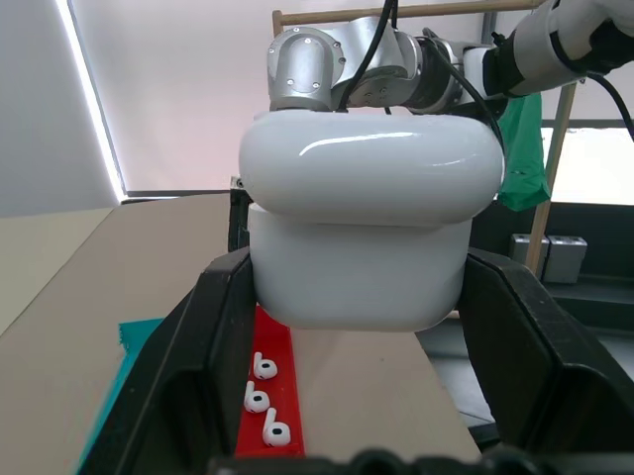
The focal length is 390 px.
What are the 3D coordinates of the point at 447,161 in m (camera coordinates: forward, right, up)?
(0.070, 0.023, 0.014)

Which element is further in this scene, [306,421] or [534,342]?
[306,421]

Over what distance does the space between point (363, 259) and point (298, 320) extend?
2.2 cm

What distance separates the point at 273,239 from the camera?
0.282ft

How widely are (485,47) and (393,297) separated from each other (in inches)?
13.92

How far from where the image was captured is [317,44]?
11.44 inches

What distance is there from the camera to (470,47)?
0.352 meters

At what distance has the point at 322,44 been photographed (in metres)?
0.293

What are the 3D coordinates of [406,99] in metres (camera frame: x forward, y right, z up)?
(0.344, 0.079, 0.124)

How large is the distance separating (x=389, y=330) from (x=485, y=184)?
4.1 centimetres

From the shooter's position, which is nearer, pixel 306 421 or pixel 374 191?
pixel 374 191

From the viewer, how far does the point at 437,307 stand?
0.089 meters

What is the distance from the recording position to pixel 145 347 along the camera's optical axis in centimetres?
6.4

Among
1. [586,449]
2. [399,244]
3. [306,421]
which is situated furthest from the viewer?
[306,421]

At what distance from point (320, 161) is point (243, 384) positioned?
0.048m

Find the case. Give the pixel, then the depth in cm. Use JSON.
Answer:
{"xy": [366, 238], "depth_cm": 8.4}

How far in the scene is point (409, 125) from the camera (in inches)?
2.86

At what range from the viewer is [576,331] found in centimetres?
6.3
